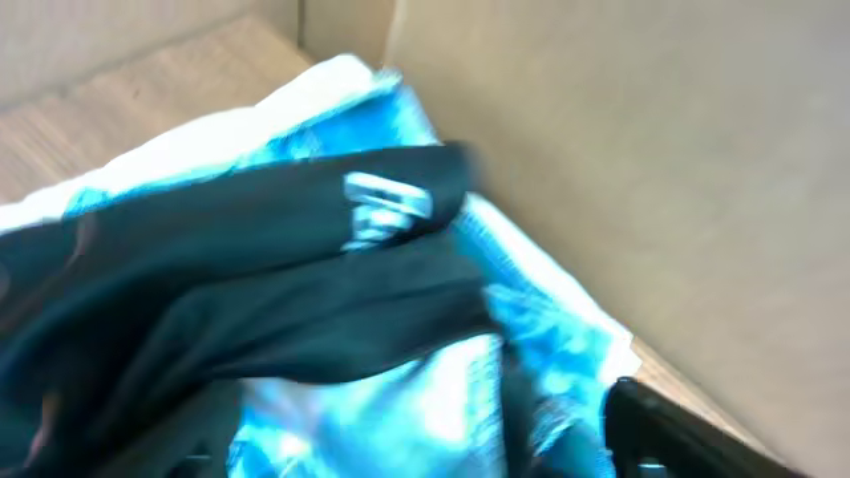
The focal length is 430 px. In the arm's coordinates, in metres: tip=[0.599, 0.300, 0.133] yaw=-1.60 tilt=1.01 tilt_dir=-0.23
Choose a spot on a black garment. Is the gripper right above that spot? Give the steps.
Black garment: at (183, 291)
Where the gripper would land: (347, 438)
Offset right in the picture ≈ -0.058 m
Offset up in the picture ≈ 0.024 m
Picture right, in the arm's axes = (cos(yaw), sin(yaw)) = (cos(-1.60), sin(-1.60)) = (-0.029, -1.000)
Picture up, in the arm's axes = (-sin(yaw), cos(yaw)) = (1.000, -0.029)
Move = offset right * picture right + offset up * picture up = -0.058 * (-0.029, -1.000) + 0.024 * (1.000, -0.029) = (0.026, 0.057) m
Target = tip + move = (0.599, 0.300) + (0.026, 0.057) = (0.625, 0.357) m
Length of the move = sqrt(0.026^2 + 0.057^2) = 0.063 m
Lined up (within 0.02 m)? 0.063 >= 0.02, so no
